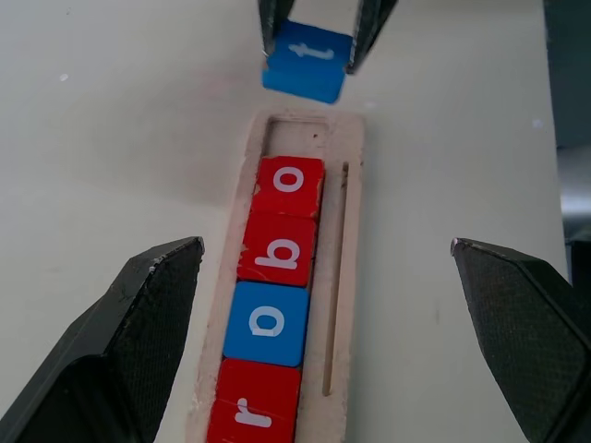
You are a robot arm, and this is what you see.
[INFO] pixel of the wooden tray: column 346, row 231
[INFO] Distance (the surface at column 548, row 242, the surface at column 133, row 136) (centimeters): 21.5
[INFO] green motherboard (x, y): can't see any green motherboard
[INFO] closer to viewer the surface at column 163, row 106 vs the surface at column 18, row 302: surface at column 18, row 302
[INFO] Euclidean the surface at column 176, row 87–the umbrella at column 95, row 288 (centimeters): no umbrella in view
